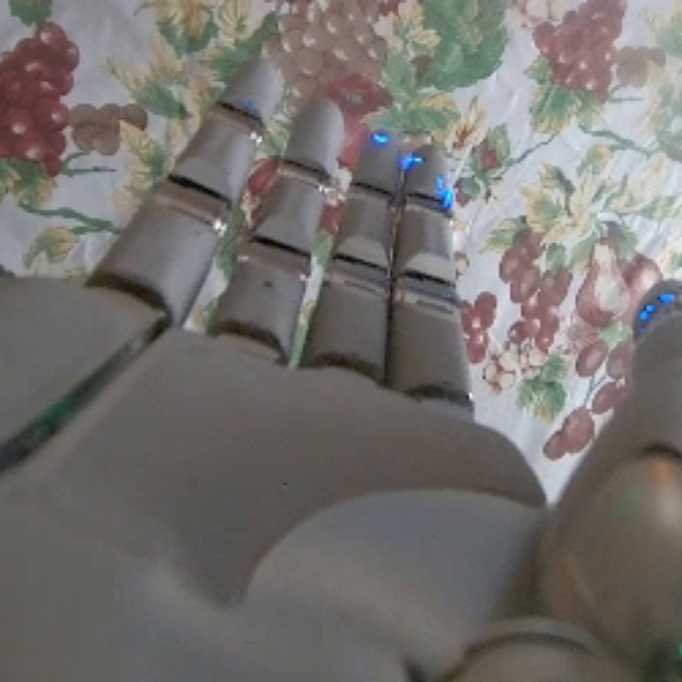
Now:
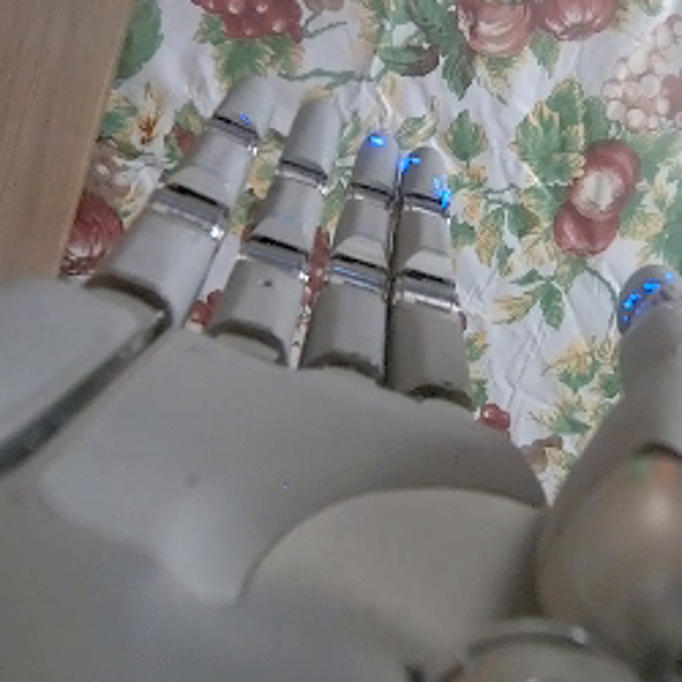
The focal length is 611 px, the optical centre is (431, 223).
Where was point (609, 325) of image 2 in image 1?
hidden
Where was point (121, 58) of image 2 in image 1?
out of view
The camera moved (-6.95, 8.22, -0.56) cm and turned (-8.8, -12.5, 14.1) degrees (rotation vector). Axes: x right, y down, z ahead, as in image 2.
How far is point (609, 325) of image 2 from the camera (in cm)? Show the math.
Same point in image 1: hidden, so can't triangulate
Estimated depth ~ 54.4 cm
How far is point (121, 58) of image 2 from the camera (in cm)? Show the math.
Same point in image 1: out of view, so can't triangulate
Estimated depth ~ 44.4 cm
